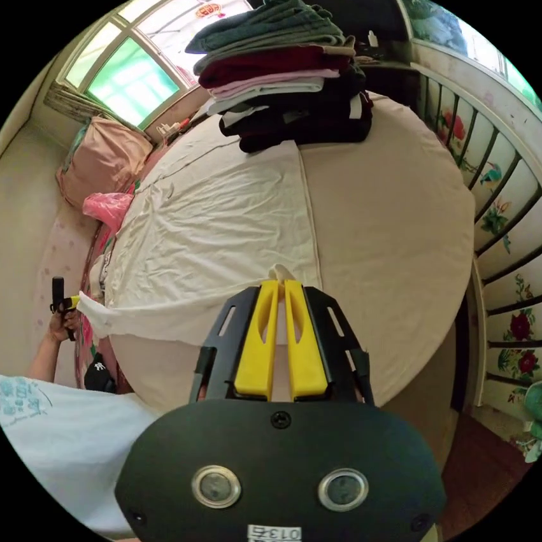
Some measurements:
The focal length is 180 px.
Given the spot at pixel (164, 253) and the spot at pixel (301, 230), return the one farther from the camera. -> spot at pixel (164, 253)
Does the gap between the lens and the spot at pixel (153, 225) exceed 10 inches? -> Yes.
Would you say the spot at pixel (205, 251) or the spot at pixel (324, 345) is farther from the camera? -> spot at pixel (205, 251)
Guess how far the spot at pixel (158, 199) is from the lens. Give it in inches. Just the number. -> 23.5
So how far is the spot at pixel (205, 251) from the spot at pixel (153, 225) in inches? Just the number. -> 13.2
Tell me the distance from the viewpoint to the spot at pixel (118, 296). Give it in inches. Just the number. -> 20.5
